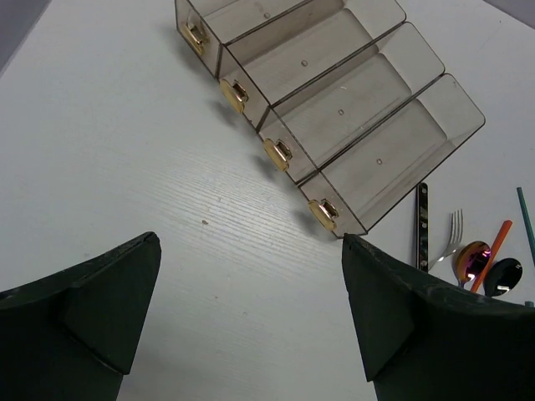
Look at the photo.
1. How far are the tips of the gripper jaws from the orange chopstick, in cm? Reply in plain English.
From the fingertips, the distance to the orange chopstick comes to 44.2 cm.
